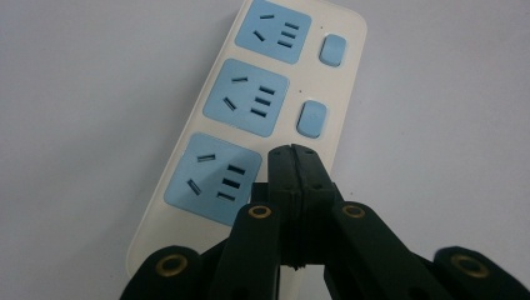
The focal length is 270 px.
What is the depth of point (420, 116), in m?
0.172
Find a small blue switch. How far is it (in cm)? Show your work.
Position in the image: (311, 119)
Edges: (300, 115), (322, 122)
Apparent size = √((322 - 300)² + (122 - 115)²) = 23 px
Actual size ≈ 1.2 cm
Distance = focal length · actual size / apparent size = 270 · 1.2 / 23 = 14.1 cm
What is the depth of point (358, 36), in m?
0.150
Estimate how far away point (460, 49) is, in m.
0.189
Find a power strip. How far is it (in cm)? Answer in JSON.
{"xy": [273, 101], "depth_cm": 13.3}
